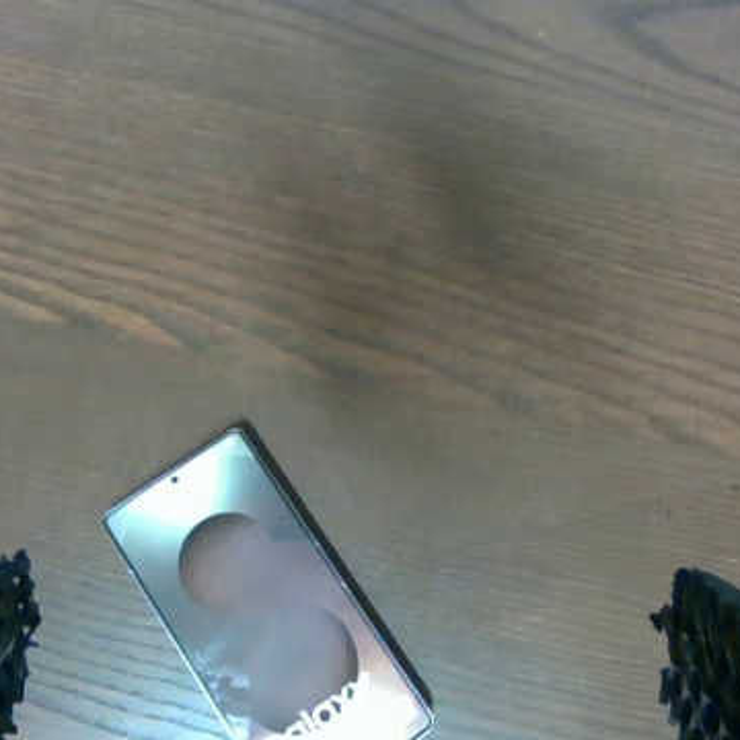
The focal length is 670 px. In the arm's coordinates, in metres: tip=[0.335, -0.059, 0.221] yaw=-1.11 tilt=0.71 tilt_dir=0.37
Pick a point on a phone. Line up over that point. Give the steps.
Phone: at (290, 654)
Going straight down, the gripper lands at: (322, 562)
Error right in the picture ≈ -0.013 m
Error up in the picture ≈ -0.040 m
Picture right, in the arm's axes = (cos(yaw), sin(yaw)) = (cos(-1.11), sin(-1.11)) = (0.445, -0.896)
Picture up, in the arm's axes = (-sin(yaw), cos(yaw)) = (0.896, 0.445)
Move = error right × picture right + error up × picture up = -0.013 × (0.445, -0.896) + (-0.040) × (0.896, 0.445) = (-0.042, -0.006) m
Target = tip + move = (0.335, -0.059) + (-0.042, -0.006) = (0.293, -0.065) m
Length of the move = √((-0.042)² + (-0.006)²) = 0.042 m
Lined up before the move (within 0.02 m)? 0.042 ≥ 0.02, so no
